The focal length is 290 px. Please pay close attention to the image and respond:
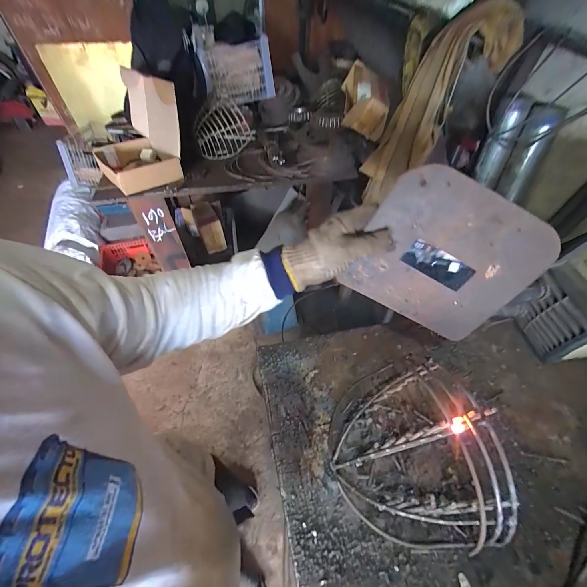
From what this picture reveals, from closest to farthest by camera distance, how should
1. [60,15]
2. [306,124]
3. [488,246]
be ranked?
1. [488,246]
2. [306,124]
3. [60,15]

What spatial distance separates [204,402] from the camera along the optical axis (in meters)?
1.319

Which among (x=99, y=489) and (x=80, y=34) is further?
(x=80, y=34)

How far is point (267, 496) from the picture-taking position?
1108mm

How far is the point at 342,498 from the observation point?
39.3cm

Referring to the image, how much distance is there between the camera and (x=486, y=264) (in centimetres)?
36.8

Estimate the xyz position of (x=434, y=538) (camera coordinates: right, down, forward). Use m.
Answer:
(0.184, 0.319, 0.377)

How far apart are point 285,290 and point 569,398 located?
0.516 metres

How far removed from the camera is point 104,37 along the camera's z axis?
140.0 centimetres

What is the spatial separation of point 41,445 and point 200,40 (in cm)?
177.4

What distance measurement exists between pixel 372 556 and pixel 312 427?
164mm

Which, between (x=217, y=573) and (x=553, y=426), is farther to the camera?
(x=553, y=426)

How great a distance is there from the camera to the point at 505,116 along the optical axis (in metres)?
0.848

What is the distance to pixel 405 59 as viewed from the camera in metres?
0.698

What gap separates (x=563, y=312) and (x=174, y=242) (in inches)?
47.11

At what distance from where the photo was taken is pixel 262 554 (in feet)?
3.341

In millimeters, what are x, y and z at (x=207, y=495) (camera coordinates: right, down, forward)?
(-99, 231, 331)

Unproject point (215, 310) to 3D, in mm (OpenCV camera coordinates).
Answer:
(-97, 21, 362)

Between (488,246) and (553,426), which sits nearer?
(488,246)

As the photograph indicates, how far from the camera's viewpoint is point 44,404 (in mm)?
172

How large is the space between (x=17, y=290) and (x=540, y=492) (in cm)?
63.5

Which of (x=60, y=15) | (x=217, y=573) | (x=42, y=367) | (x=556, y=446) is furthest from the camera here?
(x=60, y=15)

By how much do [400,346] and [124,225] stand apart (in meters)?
1.480
